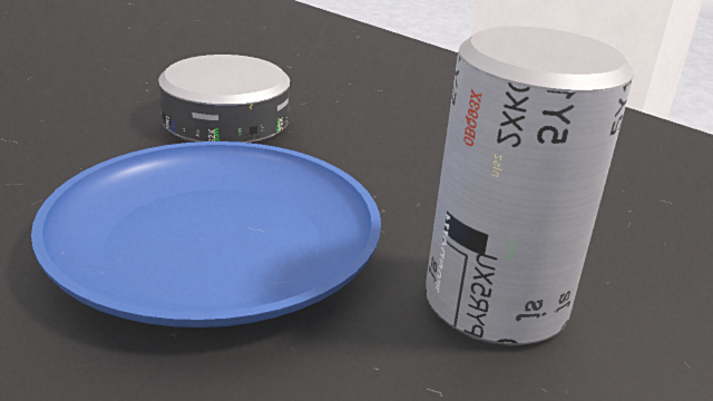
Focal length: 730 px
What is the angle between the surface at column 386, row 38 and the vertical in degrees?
90

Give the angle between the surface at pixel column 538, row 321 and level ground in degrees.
90

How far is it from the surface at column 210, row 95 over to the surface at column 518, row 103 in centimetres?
24.0

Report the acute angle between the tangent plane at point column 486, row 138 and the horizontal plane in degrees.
90

